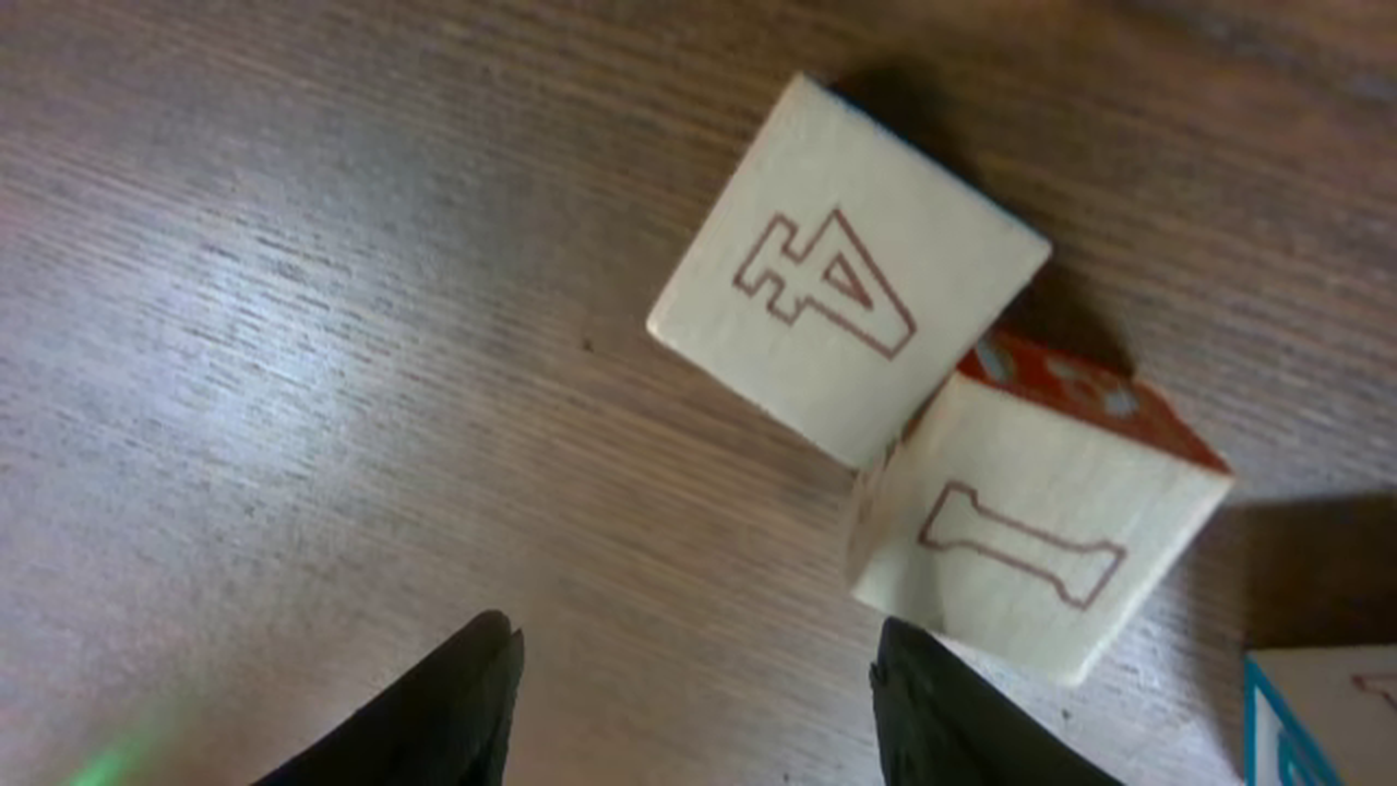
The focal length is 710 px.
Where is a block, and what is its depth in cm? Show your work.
Position in the image: (856, 265)
Edges: (760, 407), (926, 158)
Size in pixels = sqrt((926 - 760)^2 + (407 - 158)^2) = 299 px
Real size ≈ 3.0 cm
Distance = focal length * real size / size in pixels = 710 * 3.0 / 299 = 7.1 cm
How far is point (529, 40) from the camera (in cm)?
10.0
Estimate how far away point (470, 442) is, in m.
0.126
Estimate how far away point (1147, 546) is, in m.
0.073
